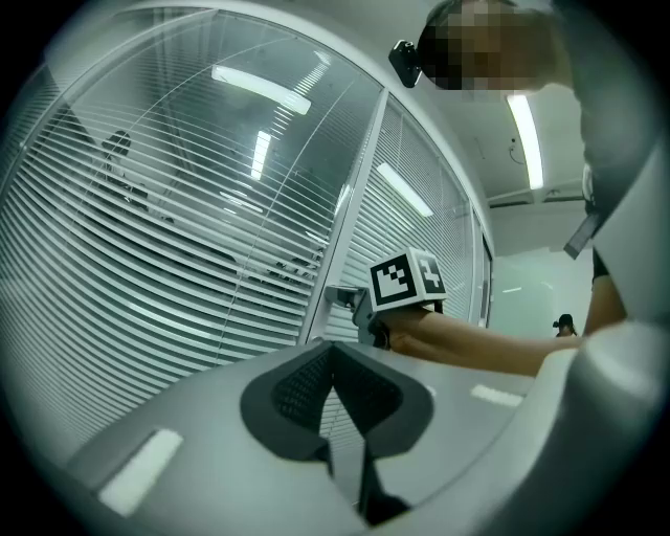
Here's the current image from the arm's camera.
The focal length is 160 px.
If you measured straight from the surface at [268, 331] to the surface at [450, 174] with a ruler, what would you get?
54.2 inches

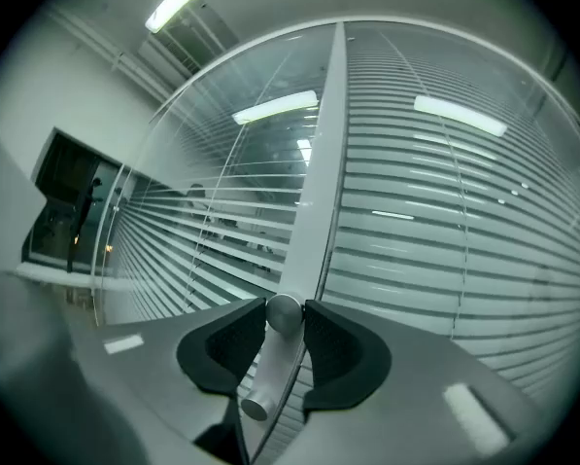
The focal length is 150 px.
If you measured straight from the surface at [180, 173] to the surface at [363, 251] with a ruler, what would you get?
16.3 inches

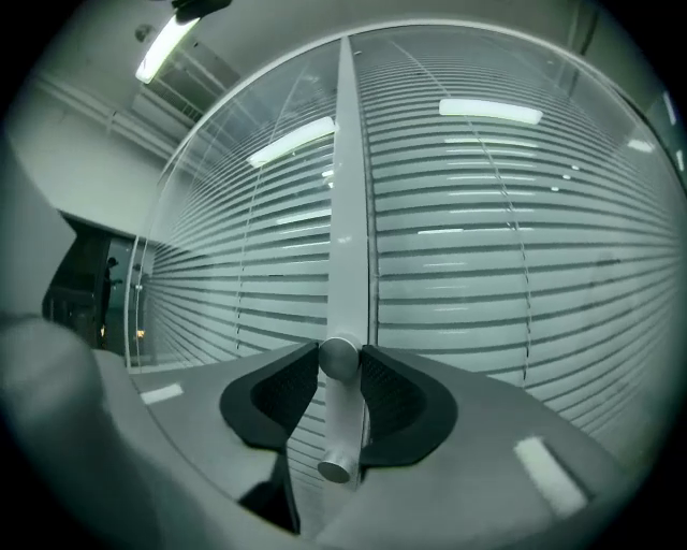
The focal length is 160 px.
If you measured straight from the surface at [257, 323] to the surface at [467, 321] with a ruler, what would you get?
9.0 inches

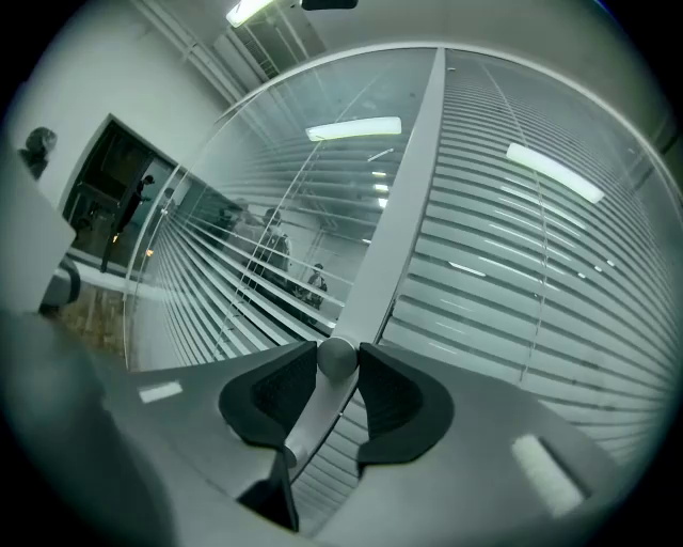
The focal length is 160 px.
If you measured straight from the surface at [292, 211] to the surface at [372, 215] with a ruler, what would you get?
4.6 inches

